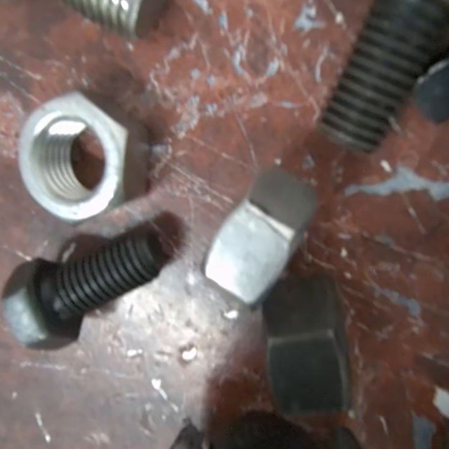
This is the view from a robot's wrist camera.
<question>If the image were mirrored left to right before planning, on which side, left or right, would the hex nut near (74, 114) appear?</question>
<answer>Right</answer>
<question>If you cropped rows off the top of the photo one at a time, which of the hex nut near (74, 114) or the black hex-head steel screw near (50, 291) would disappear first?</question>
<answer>The hex nut</answer>
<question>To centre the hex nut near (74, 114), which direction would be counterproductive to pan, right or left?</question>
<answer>Right</answer>
